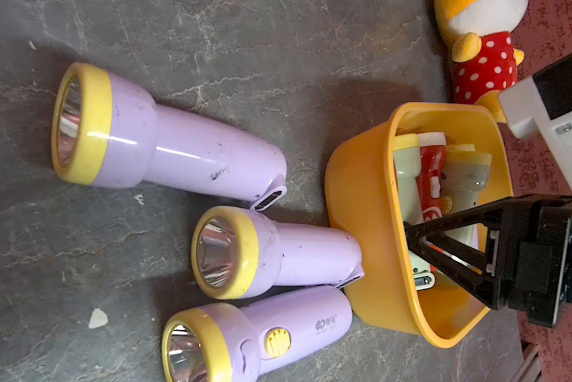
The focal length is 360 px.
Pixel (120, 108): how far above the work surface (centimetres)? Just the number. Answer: 4.5
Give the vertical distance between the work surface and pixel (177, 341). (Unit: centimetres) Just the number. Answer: 1.5
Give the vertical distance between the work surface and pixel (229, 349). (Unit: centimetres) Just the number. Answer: 4.5
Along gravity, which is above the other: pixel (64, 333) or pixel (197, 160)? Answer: pixel (197, 160)
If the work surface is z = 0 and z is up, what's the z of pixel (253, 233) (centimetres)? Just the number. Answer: 4.4
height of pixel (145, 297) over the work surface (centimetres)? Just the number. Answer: 0.0
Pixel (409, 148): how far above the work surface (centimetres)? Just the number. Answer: 4.4
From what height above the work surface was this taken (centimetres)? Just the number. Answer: 17.8
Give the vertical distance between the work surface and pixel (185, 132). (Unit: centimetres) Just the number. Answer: 3.8
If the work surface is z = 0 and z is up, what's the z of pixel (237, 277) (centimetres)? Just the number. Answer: 3.9
